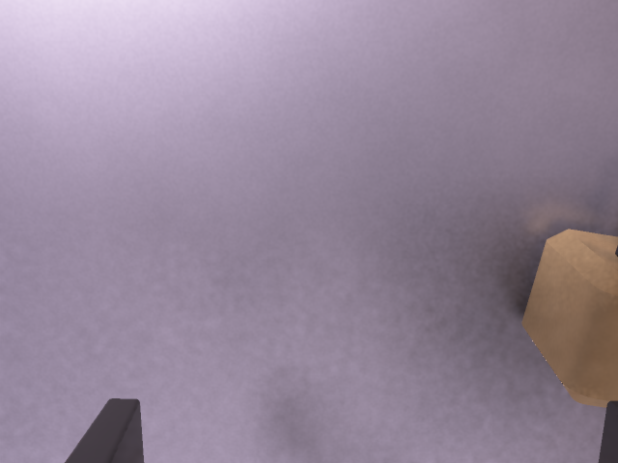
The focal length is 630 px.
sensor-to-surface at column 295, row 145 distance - 118 mm
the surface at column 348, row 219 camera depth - 122 mm
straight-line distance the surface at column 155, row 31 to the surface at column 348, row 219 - 49 mm
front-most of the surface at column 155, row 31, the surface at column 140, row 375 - The surface at column 155, row 31
